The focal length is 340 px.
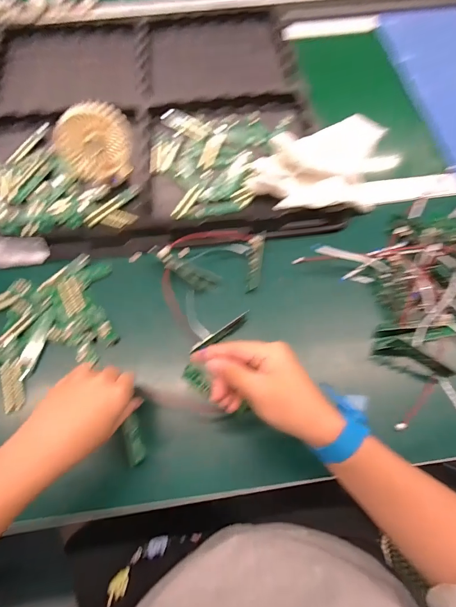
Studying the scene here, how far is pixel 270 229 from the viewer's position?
0.468 metres

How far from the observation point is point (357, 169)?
0.488 m

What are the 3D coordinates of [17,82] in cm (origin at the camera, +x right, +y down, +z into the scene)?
(-38.0, -40.0, 61.3)

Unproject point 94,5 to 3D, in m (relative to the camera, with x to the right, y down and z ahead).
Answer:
(-0.298, -0.664, 0.754)

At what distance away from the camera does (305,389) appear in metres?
0.286

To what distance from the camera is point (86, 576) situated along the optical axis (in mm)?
444

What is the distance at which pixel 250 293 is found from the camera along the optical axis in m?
0.444

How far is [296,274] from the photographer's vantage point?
0.462 m

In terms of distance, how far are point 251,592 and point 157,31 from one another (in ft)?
2.846

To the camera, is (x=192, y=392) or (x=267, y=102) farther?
(x=267, y=102)

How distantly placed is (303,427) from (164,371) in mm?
194

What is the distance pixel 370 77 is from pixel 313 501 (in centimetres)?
79.7

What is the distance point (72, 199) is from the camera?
19.63 inches

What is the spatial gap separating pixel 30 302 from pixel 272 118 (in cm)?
47.4

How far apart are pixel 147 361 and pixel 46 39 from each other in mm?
686

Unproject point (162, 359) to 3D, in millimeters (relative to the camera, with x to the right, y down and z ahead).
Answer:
(-81, 69, 417)

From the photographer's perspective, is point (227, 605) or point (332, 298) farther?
point (332, 298)

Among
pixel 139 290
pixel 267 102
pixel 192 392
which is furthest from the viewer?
pixel 267 102

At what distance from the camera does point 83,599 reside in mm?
433

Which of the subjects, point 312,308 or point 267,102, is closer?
point 312,308

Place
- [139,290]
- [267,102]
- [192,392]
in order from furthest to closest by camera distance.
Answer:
[267,102] > [139,290] > [192,392]

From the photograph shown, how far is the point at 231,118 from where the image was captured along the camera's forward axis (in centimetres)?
57.0

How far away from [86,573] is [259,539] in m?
0.261
